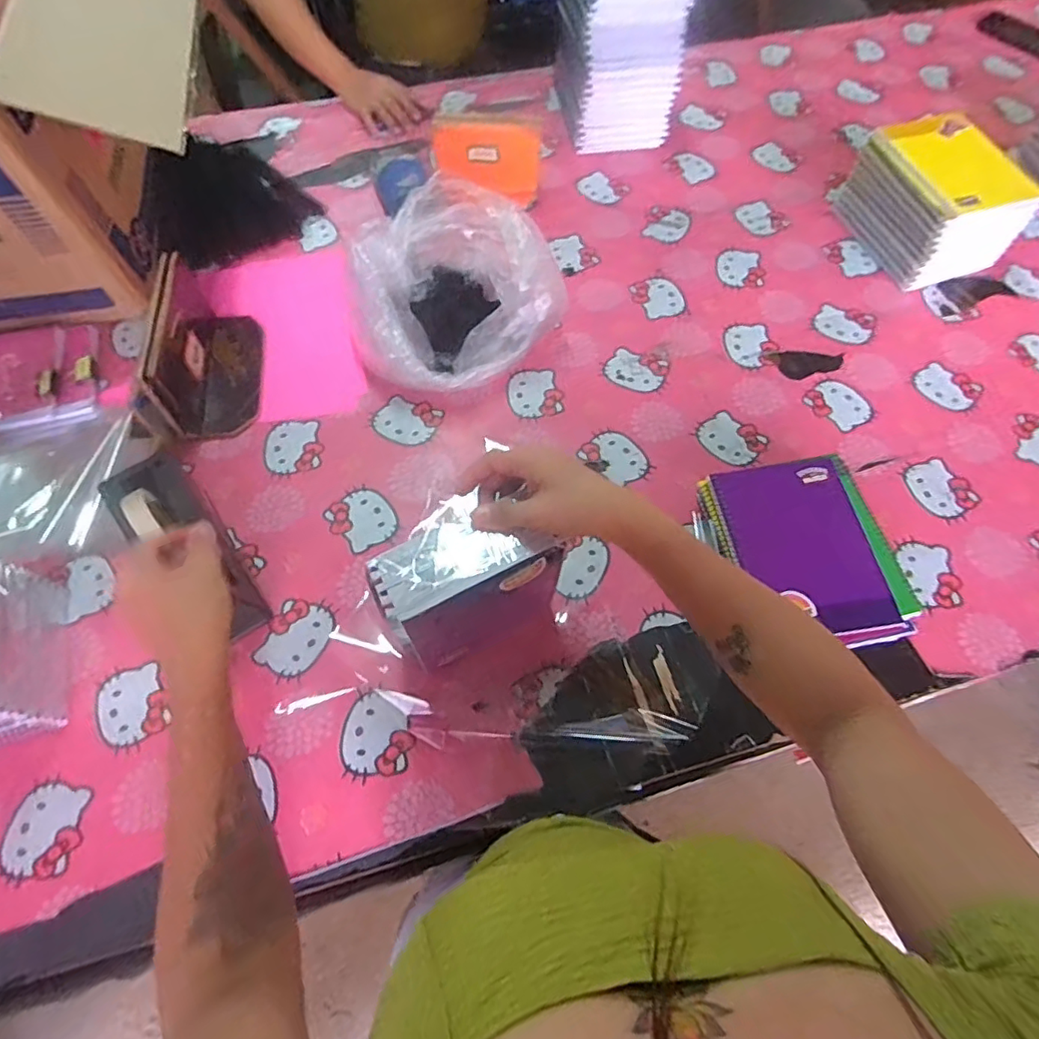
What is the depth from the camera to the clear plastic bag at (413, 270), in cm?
78.3
